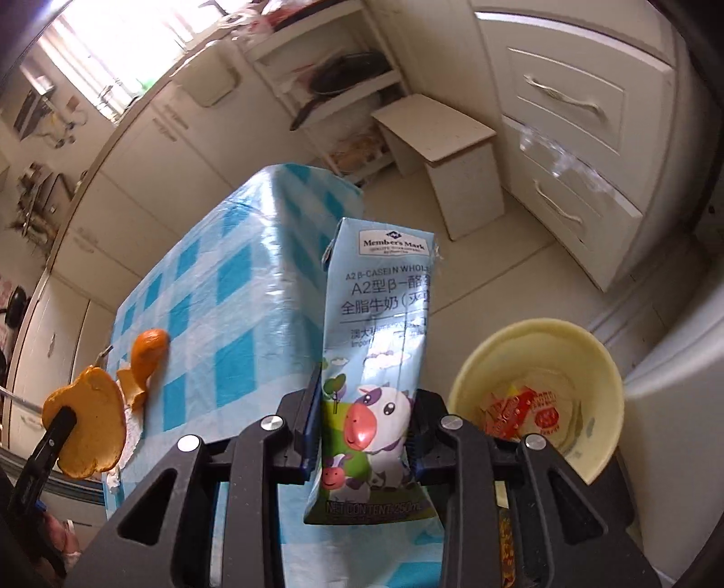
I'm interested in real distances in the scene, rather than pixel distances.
From the spot at x=552, y=375 to the spot at x=331, y=138 it is 0.889 m.
The extra depth of the spot at x=518, y=171 over the spot at x=256, y=218 is 0.179 m.
The distance from the camera to the spot at x=372, y=323 is 0.101 m.
The actual distance between the spot at x=372, y=323 and the spot at x=458, y=422 is close to 0.046 m.
Relative to the camera, the spot at x=458, y=422 sits at a depth of 0.075 m.
